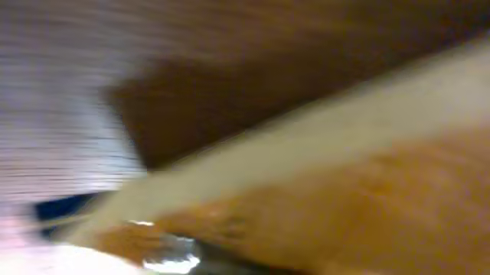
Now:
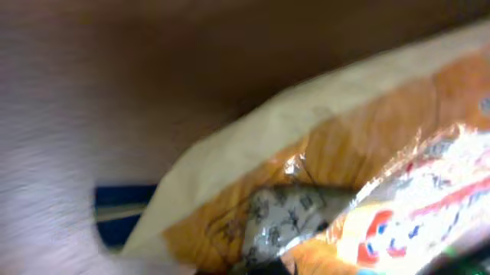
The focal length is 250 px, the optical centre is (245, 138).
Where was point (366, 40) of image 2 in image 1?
out of view
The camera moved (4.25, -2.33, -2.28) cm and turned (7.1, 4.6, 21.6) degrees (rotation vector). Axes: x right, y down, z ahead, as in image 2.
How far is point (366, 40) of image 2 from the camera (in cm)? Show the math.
Match in image 1: out of view, so can't triangulate
Depth by eye ~ 8.4 cm
